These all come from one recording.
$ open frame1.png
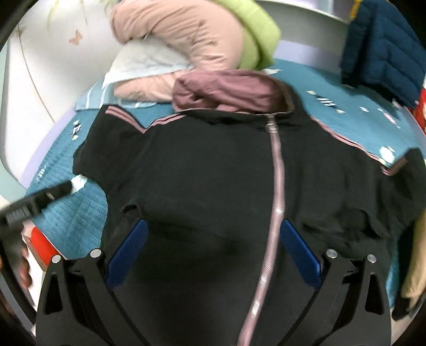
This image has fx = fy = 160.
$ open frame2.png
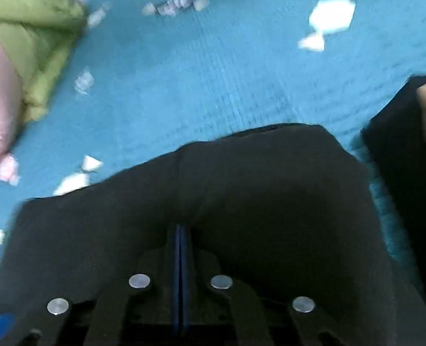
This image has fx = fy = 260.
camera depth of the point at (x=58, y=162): 42 centimeters
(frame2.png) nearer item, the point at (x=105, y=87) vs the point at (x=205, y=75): the point at (x=205, y=75)
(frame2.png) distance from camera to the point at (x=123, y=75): 46 centimeters
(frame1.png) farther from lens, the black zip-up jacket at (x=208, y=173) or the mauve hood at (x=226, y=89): the mauve hood
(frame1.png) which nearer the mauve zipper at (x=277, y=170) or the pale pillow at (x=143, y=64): the mauve zipper
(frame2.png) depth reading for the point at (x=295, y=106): 33 centimeters
